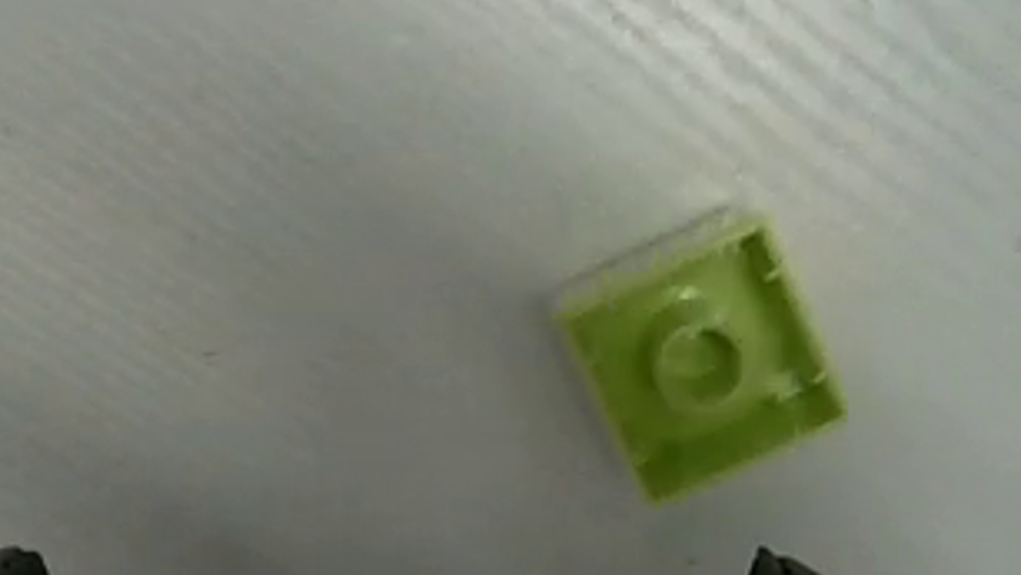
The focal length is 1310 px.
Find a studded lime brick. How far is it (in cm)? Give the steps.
Location: (690, 334)
Endpoints: (650, 248), (749, 459)
Size in pixels = √((749 - 650)² + (459 - 248)²) = 233 px
True size ≈ 3.3 cm
Depth = focal length · true size / size in pixels = 1310 · 3.3 / 233 = 18.6 cm
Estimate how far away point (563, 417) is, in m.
0.206
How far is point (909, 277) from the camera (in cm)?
19.8
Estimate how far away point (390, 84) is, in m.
0.193
